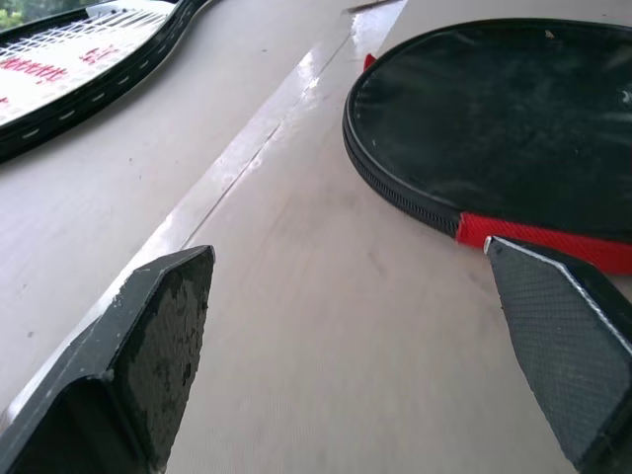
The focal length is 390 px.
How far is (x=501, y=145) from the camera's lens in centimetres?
17.2

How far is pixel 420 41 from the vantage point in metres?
0.24

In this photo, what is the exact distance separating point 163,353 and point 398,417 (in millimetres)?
71

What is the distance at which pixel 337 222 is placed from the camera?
16.8 centimetres

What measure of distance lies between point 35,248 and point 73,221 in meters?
0.02

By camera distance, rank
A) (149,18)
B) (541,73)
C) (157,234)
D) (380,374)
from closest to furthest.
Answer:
(380,374) < (157,234) < (541,73) < (149,18)

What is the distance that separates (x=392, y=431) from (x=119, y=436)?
7.4 centimetres

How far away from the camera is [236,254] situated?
164 millimetres

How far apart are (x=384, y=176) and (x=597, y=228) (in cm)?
7.9

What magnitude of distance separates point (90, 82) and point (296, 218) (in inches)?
8.44

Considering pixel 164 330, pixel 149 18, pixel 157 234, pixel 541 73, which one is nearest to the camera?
pixel 164 330

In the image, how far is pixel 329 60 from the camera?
27.0 cm

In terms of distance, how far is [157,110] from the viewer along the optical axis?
0.865ft

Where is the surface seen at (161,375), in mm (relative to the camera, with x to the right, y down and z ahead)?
(-27, 24, 68)

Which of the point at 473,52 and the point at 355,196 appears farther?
the point at 473,52

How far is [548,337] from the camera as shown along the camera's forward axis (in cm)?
7.3

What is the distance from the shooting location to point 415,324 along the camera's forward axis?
129 mm

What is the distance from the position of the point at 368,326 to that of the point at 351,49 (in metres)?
0.22

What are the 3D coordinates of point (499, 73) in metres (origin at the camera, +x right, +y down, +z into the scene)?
(0.102, -0.094, 0.213)

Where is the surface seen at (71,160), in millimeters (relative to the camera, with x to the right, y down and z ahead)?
(-151, -51, 239)

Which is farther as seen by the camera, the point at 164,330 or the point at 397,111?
the point at 397,111

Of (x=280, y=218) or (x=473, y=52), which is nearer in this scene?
(x=280, y=218)

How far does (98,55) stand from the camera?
1.092ft
